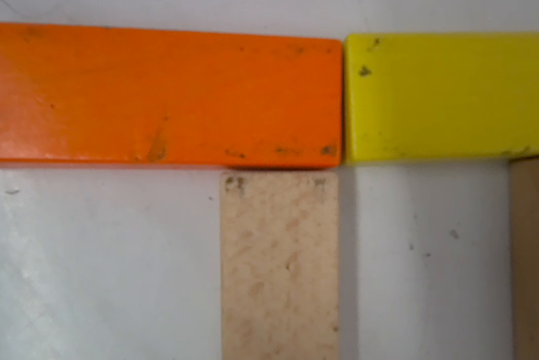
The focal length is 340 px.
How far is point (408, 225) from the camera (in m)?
0.10
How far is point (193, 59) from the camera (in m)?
0.08
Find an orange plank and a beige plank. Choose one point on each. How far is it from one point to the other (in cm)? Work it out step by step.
Orange plank: at (143, 94), depth ≈ 7.9 cm
Beige plank: at (278, 291), depth ≈ 8.5 cm
Gap in the image plane ≈ 5.3 cm
Depth gap = 8.5 - 7.9 = 0.6 cm
Distance = √(gap in the image plane² + depth gap²) = √(5.3² + 0.6²) = 5.3 cm
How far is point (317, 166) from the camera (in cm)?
8.6
